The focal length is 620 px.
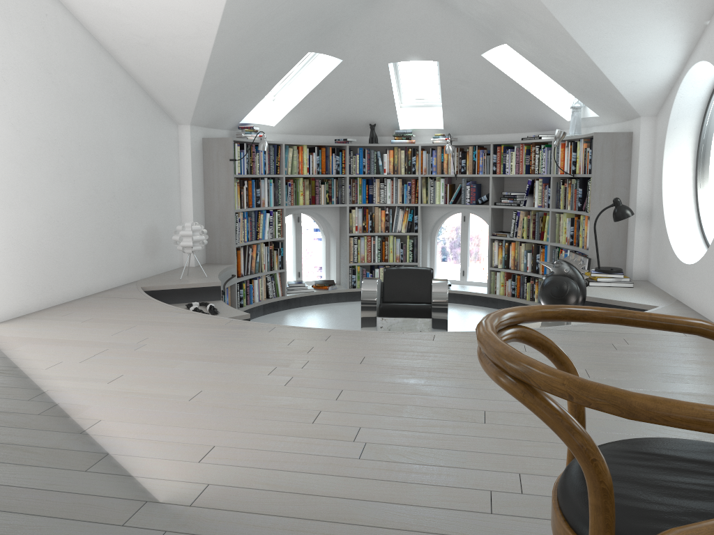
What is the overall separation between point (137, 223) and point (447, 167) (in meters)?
3.96

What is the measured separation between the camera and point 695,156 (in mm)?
5204

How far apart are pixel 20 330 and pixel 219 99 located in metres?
3.15

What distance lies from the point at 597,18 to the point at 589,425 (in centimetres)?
308

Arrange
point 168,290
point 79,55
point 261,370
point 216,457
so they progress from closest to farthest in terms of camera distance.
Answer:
point 216,457, point 261,370, point 79,55, point 168,290

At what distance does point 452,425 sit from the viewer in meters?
2.39

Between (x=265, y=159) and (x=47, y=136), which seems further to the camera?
(x=265, y=159)

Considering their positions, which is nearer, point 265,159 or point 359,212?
point 265,159

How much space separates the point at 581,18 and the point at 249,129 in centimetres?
393

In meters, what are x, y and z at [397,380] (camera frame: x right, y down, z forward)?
(0.19, 0.62, 2.91)

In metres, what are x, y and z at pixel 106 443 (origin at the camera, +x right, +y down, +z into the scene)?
(-0.90, 0.70, 2.23)

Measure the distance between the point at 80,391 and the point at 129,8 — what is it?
307 centimetres

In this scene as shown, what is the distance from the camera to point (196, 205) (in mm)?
6553

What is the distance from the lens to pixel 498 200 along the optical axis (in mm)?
7712

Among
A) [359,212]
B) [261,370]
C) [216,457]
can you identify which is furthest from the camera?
[359,212]

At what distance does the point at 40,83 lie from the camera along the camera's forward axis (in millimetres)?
4391

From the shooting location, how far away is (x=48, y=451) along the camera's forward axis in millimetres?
2162

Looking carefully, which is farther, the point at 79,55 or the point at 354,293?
the point at 354,293

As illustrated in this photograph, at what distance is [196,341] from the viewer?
11.8ft

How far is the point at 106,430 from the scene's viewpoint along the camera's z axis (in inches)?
92.3

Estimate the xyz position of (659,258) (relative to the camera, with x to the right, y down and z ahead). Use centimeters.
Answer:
(259, 8, 531)

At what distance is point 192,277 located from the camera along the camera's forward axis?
5842mm

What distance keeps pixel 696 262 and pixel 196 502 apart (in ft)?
12.8
